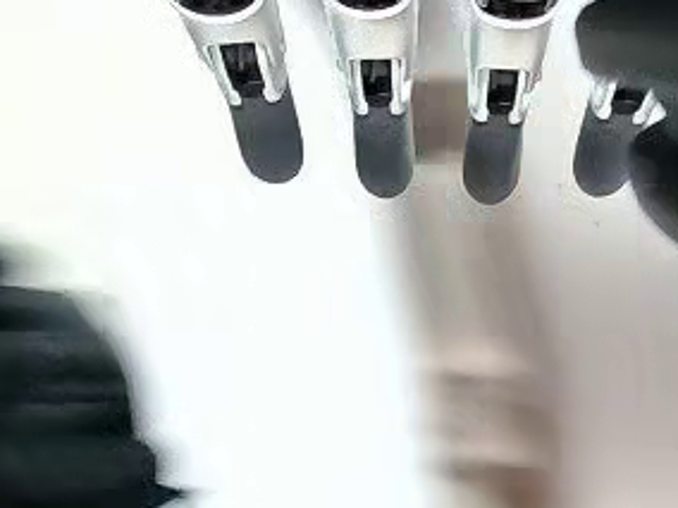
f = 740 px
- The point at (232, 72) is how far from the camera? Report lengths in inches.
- About 6.0 inches.
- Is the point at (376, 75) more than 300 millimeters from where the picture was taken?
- Nope.
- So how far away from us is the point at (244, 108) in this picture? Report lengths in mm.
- About 165 millimeters.
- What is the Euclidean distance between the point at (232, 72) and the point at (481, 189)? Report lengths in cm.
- About 7.3 centimeters.
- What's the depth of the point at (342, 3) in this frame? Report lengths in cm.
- About 14.9 centimeters.
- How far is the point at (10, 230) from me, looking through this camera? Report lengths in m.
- About 0.504 meters.
